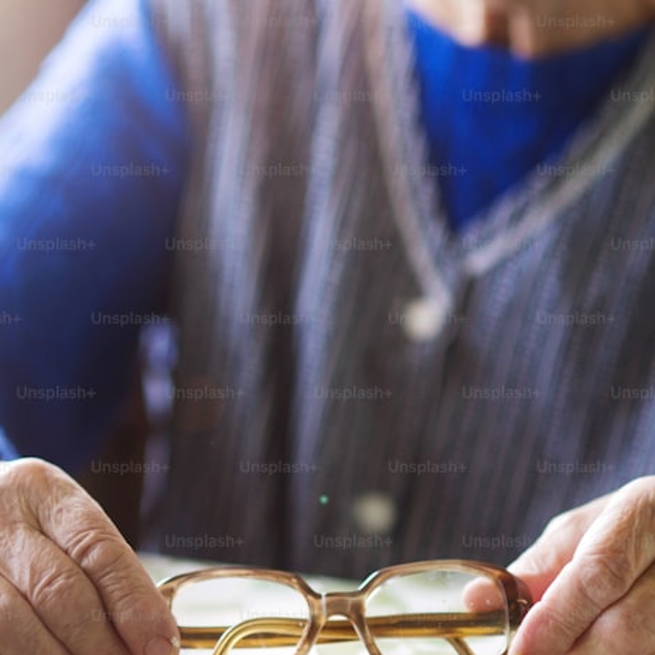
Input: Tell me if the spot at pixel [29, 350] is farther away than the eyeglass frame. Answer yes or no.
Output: yes
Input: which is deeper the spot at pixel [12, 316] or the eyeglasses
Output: the spot at pixel [12, 316]
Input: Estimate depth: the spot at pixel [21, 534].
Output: 31.8 inches
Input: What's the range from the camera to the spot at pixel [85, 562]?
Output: 31.4 inches
